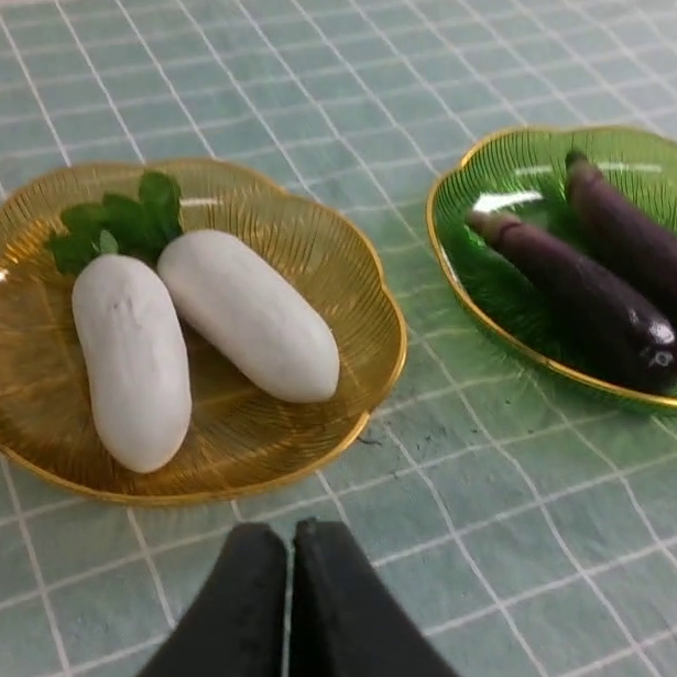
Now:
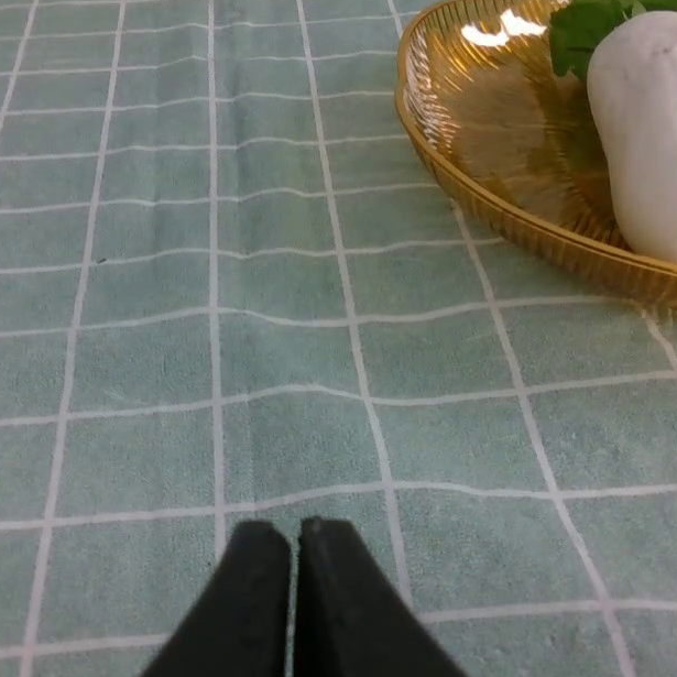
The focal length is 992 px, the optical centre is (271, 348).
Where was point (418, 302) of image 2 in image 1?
out of view
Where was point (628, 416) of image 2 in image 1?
[113, 595]
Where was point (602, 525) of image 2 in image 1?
out of view
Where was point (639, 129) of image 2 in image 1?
[102, 375]
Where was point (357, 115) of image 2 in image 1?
out of view
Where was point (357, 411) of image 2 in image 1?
out of view
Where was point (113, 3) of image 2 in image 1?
out of view
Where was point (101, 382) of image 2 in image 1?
out of view
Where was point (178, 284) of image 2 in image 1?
out of view
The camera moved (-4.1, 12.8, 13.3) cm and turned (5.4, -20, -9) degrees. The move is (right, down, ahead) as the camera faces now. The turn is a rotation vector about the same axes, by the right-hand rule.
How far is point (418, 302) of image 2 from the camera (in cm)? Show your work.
In image 1: out of view, so can't triangulate
Estimated depth ≈ 33.3 cm
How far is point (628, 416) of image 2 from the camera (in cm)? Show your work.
In image 1: (113, 595)
Lens distortion: small
Without the rotation = (113, 595) rotated by (-5.4, 20, 9) degrees = (416, 696)
Shift in y = 696 − 416 = 280 px
Pixels from centre = 696 − 348 = 348 px
Depth = (focal length × move down − pixels from centre × move ahead) / shift = (992 × 12.8 − 348 × 13.3) / 280 = (12697.6 − 4628.4) / 280 = 8069.2 / 280 = 28.8 cm
